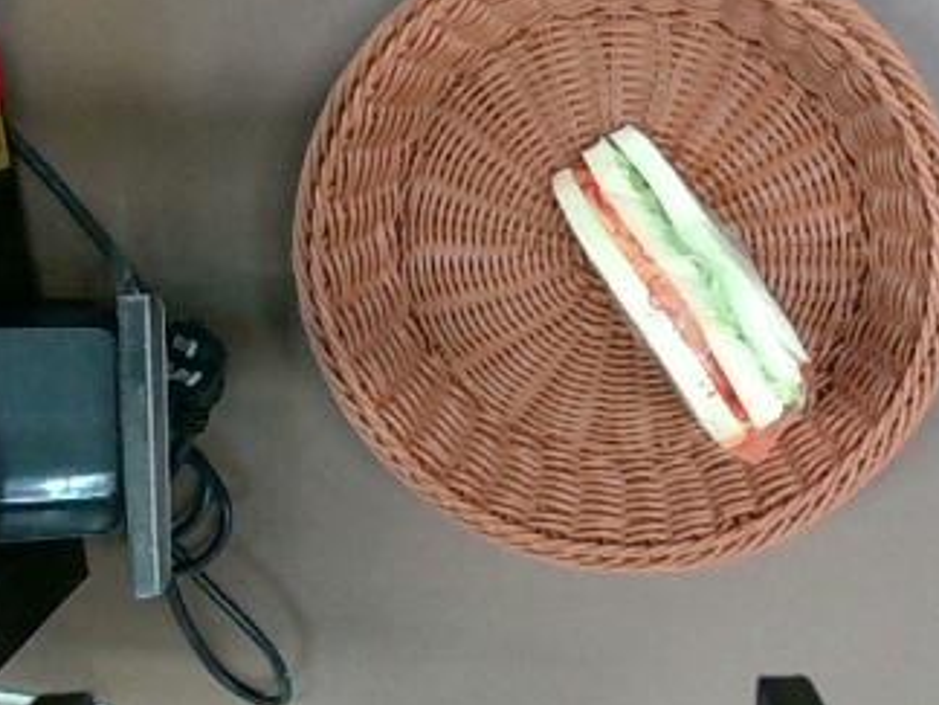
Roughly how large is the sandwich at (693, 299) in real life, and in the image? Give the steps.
Actual size ≈ 14.5 cm
Opposite edges: (590, 150), (784, 428)
Size in the image = √((784 - 590)² + (428 - 150)²) = 339 px
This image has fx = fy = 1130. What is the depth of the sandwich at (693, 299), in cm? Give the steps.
Depth = focal length × actual size / size in the image = 1130 × 14.5 / 339 = 48.3 cm
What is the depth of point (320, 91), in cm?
53.1
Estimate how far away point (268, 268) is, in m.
0.562
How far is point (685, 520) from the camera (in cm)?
53.7
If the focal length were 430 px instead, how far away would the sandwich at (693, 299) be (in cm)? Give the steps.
Depth = focal length × actual size / size in the image = 430 × 14.5 / 339 = 18.4 cm
